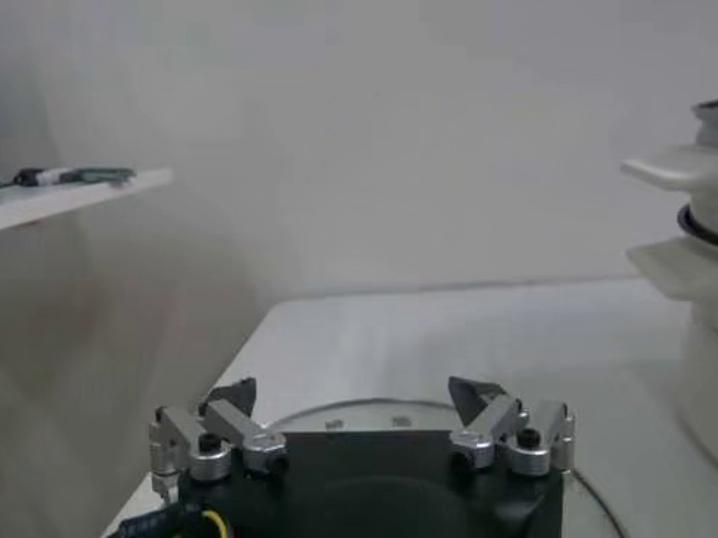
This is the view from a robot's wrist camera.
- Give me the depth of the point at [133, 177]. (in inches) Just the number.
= 19.7
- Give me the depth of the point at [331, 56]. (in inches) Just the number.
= 24.3
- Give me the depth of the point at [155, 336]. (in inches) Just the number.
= 30.3
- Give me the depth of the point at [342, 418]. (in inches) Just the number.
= 15.5
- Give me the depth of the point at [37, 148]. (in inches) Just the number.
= 27.8
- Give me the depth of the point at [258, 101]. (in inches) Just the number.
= 25.4
